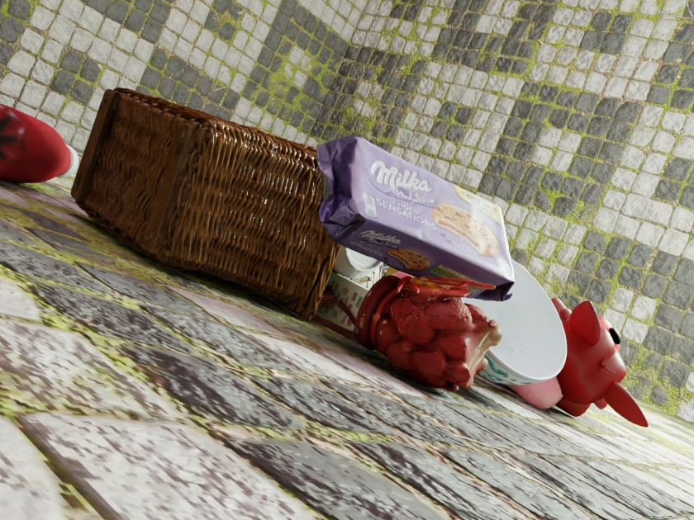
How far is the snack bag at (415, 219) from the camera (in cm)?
68.2
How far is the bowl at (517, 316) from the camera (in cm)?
77.2
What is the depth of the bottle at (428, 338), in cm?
65.0
